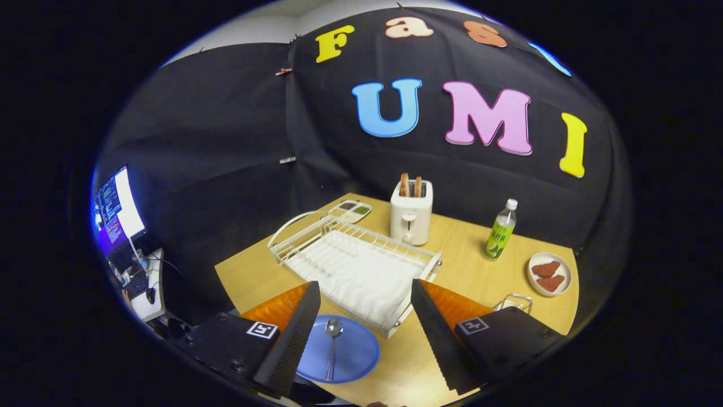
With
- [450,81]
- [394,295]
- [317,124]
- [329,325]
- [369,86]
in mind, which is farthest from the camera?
[317,124]

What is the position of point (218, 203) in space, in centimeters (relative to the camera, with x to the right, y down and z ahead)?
(-73.2, -4.4, 70.3)

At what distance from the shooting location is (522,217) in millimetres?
549

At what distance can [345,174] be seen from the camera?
0.955 metres

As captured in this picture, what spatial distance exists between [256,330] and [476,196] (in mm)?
768

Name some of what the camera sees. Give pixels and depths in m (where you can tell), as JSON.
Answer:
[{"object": "plate", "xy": [356, 355]}, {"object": "spoon", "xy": [332, 346], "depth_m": 0.253}]

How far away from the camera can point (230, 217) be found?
764 mm

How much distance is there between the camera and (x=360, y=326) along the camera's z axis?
298mm

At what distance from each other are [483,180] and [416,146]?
306mm

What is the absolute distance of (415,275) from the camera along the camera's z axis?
42.9 centimetres

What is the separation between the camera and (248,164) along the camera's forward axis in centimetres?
78.2

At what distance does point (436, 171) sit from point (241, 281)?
0.822m

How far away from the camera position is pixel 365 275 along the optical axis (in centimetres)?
44.4

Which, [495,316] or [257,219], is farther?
[257,219]

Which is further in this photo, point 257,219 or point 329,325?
point 257,219

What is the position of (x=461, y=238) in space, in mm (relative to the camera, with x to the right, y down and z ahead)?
(315, 106, 554)

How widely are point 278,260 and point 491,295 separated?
1.982 feet

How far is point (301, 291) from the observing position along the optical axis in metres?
0.117
